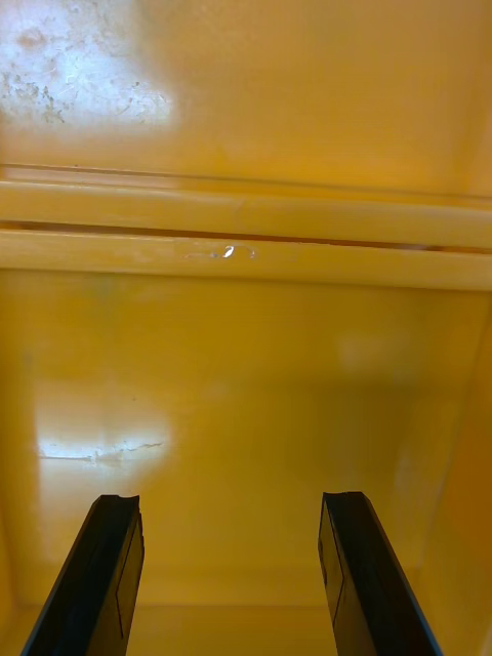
Query: In three-dimensional space, how far apart are point 183,79 and point 306,412, in centimetres?
Result: About 19.7 centimetres, straight-line.
Query: What's the camera depth reading for the yellow bin at 247,390, in centimetres?
Result: About 24.7 centimetres from the camera.
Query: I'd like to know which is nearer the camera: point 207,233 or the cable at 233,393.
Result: I don't see a cable.
